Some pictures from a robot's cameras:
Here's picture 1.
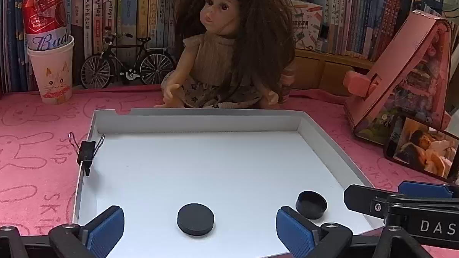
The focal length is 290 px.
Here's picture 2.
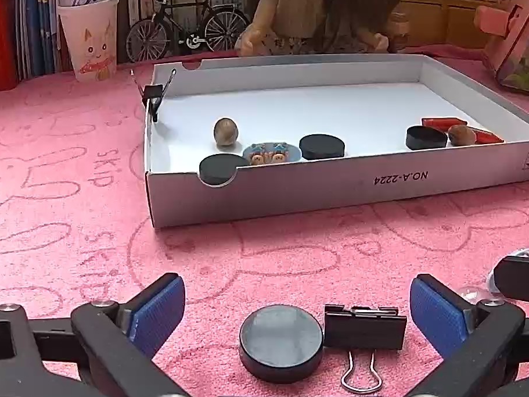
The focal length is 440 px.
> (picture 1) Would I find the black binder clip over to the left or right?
Left
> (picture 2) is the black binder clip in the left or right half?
Right
